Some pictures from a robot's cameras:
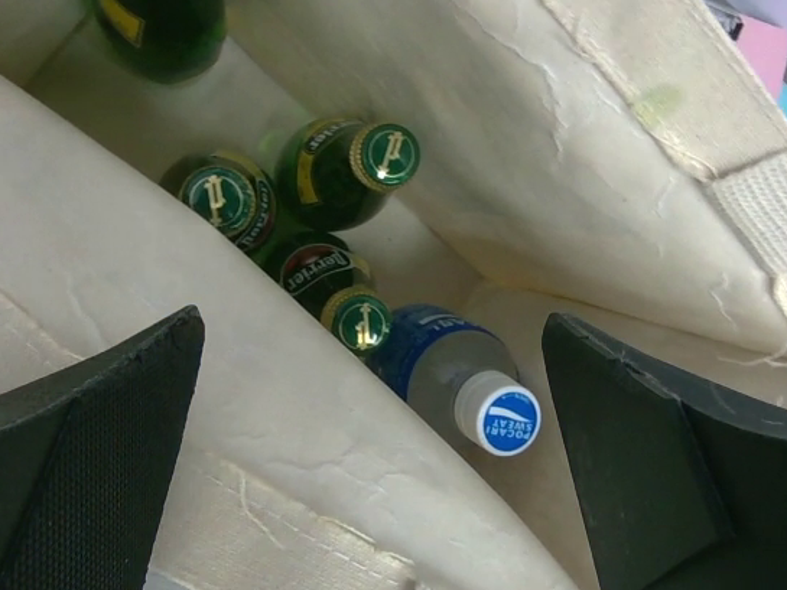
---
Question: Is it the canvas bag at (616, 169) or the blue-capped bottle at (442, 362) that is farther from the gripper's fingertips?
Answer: The blue-capped bottle.

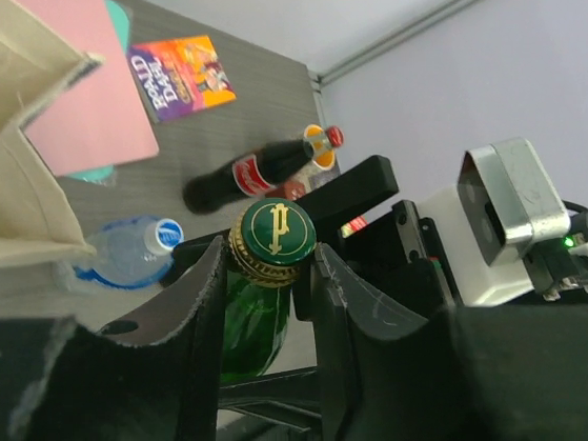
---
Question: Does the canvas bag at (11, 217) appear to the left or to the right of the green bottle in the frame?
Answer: Left.

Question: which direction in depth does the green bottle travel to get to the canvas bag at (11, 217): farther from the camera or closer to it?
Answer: Farther.

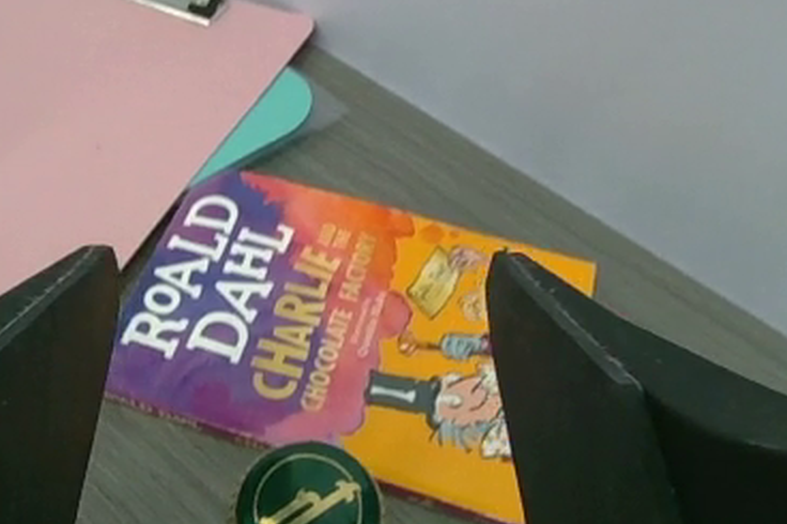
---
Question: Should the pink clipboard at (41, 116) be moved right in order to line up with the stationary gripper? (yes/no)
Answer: Yes.

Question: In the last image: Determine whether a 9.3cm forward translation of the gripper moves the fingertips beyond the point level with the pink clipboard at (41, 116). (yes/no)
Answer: No.

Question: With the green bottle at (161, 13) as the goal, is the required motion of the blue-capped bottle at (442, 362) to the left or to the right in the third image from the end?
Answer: Left.

